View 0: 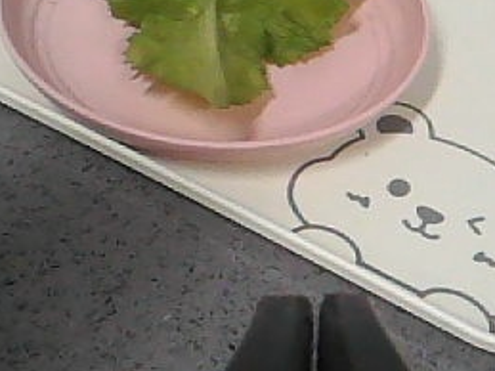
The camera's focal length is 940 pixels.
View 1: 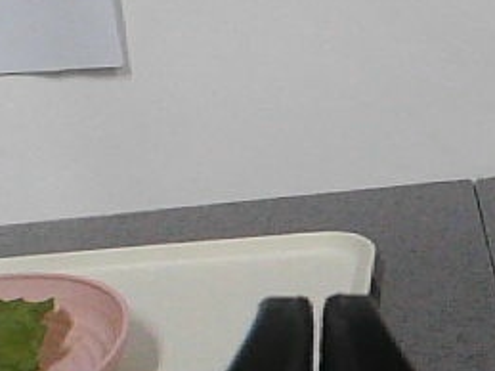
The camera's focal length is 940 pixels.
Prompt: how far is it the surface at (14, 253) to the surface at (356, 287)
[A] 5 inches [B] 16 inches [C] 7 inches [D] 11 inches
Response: D

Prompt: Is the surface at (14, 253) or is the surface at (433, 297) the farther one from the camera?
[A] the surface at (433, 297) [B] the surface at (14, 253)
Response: B

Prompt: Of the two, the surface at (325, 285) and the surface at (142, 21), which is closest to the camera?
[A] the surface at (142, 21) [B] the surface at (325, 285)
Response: B

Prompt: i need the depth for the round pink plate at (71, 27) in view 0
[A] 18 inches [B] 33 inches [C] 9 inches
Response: A

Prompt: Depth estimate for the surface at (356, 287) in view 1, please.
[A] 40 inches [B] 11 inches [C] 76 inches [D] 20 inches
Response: D

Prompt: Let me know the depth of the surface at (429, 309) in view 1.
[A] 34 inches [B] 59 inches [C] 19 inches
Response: C

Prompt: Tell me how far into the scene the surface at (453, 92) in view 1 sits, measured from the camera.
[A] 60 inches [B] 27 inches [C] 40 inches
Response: B

